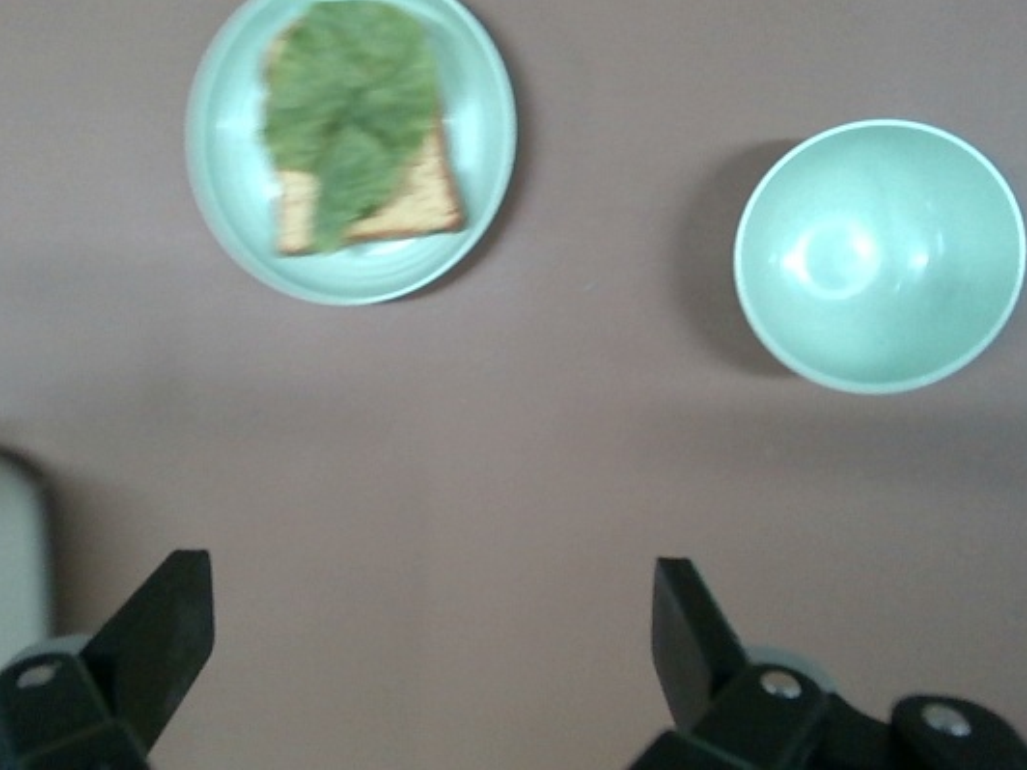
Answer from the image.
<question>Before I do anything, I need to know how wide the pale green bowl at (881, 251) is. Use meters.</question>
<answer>My estimate is 0.137 meters.</answer>
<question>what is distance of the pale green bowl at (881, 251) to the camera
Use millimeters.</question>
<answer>It's roughly 406 millimeters from the lens.</answer>
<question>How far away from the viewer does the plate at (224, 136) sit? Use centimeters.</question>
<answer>Roughly 46.3 centimeters from the viewpoint.</answer>
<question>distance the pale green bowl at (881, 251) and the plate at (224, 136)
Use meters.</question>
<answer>My estimate is 0.389 meters.</answer>
